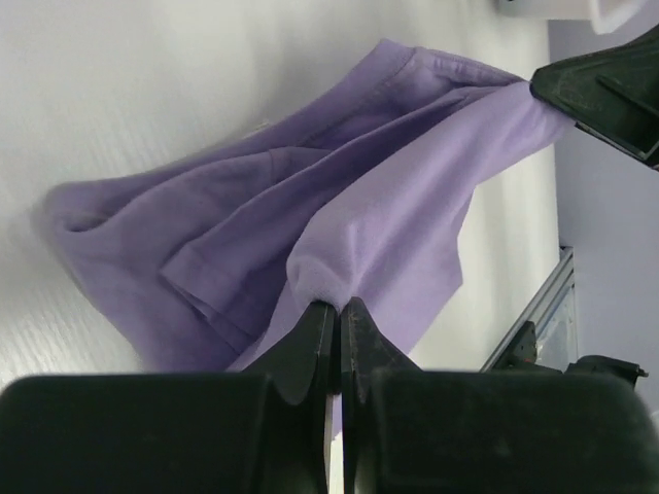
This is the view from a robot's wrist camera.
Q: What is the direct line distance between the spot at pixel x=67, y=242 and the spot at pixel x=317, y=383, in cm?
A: 16.7 centimeters
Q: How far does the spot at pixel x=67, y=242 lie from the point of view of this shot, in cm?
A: 19.7 centimeters
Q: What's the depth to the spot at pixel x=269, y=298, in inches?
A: 9.4 inches
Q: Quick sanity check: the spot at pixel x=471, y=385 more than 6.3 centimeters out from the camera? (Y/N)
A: N
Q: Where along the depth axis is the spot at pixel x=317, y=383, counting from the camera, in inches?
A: 3.0 inches
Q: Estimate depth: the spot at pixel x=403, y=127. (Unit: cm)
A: 25.5 centimeters
